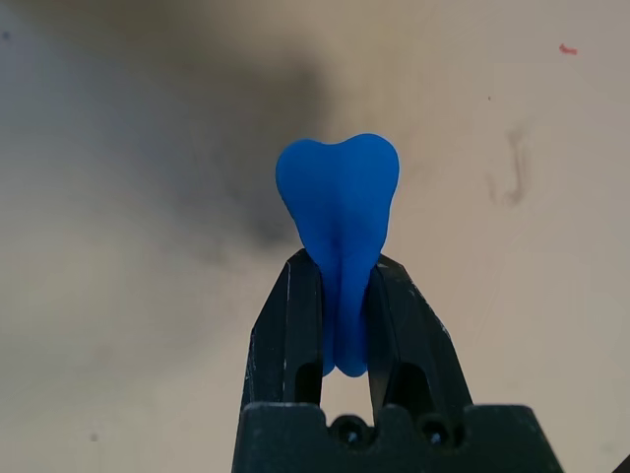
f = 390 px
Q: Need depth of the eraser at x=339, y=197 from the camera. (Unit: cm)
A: approximately 9.8 cm
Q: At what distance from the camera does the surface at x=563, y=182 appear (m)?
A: approximately 0.182 m
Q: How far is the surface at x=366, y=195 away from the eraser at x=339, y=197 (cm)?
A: approximately 0.7 cm
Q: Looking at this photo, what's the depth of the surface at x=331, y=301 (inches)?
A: approximately 4.1 in
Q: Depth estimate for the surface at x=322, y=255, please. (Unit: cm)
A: approximately 10.1 cm
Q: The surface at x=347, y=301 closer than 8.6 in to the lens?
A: yes
